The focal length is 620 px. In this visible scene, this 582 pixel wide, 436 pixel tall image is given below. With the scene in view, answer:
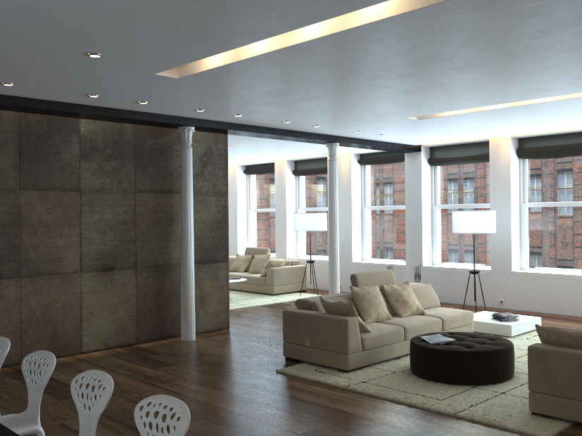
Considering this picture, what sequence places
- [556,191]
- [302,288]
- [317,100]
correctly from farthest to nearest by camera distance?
[302,288], [556,191], [317,100]

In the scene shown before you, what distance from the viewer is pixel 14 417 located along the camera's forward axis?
3.94 m

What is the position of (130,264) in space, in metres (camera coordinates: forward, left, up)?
(8.19, 2.09, -0.60)

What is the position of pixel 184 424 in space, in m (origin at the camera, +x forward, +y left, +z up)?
(2.74, 0.46, -0.90)

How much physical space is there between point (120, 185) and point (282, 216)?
7.09 m

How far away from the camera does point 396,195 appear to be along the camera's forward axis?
42.4ft

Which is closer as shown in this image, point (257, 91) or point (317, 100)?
point (257, 91)

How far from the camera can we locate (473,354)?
5.96 m

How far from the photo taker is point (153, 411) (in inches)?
115

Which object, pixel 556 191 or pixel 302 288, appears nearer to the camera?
pixel 556 191

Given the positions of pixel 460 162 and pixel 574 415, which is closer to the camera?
pixel 574 415

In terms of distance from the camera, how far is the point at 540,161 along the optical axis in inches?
421

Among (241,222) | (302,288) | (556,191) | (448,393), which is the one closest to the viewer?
(448,393)

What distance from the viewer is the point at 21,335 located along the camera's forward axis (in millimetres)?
7241

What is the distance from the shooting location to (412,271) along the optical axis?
12.2 meters

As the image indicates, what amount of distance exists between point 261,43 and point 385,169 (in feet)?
27.4

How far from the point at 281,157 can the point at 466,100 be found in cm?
717

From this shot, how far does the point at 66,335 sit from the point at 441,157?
760cm

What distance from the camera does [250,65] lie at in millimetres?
5476

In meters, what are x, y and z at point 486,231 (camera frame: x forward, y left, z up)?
(9.90, -3.12, -0.21)

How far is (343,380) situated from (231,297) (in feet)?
22.4

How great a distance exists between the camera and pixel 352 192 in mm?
13345

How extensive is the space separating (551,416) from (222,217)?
548 centimetres
